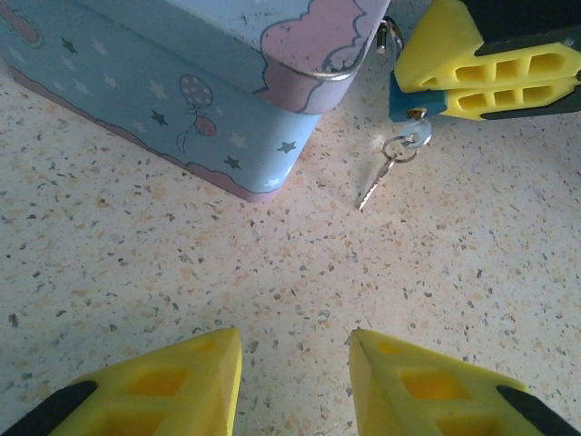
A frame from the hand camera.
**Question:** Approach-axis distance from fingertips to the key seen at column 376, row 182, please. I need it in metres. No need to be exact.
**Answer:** approx. 0.10 m

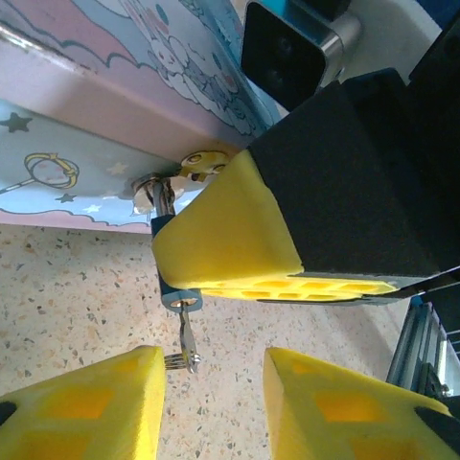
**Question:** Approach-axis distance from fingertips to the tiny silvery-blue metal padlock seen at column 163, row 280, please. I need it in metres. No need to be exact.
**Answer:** approx. 0.02 m

